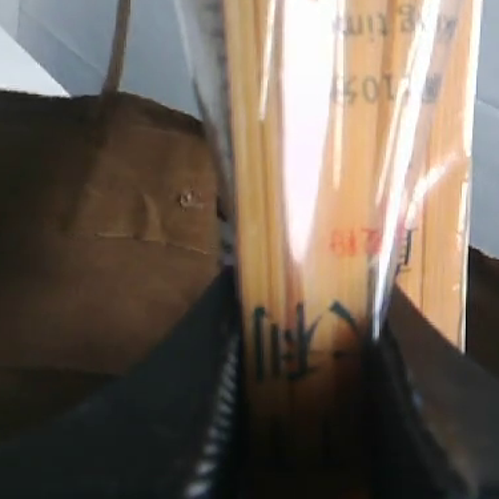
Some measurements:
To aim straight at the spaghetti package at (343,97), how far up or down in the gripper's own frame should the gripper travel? 1.9 in up
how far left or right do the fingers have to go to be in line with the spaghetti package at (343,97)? 0.2 in right
